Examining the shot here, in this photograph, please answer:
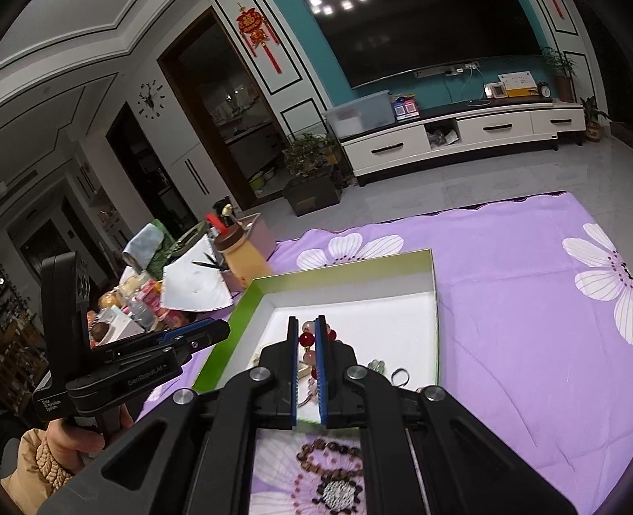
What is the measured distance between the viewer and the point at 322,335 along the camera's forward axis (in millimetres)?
105

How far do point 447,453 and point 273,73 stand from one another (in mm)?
2291

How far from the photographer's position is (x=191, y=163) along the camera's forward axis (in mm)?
2510

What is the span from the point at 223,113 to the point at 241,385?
4537 mm

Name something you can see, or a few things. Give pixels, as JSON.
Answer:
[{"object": "brown bead bracelet", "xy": [331, 465]}]

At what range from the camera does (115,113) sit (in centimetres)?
217.9

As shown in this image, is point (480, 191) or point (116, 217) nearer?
point (480, 191)

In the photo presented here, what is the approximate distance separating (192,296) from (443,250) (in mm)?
482

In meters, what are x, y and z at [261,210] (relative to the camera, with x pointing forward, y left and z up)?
(2.510, 0.557, 0.476)

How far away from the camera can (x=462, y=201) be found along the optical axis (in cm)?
119.4

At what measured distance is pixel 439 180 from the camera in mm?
1452

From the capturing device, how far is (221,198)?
275.4cm

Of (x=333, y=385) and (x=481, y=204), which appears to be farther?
(x=481, y=204)

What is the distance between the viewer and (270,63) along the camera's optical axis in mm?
1607

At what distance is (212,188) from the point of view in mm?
2682

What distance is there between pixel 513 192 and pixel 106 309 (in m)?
1.77

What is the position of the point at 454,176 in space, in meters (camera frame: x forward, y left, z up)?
(1.410, -0.898, 0.520)
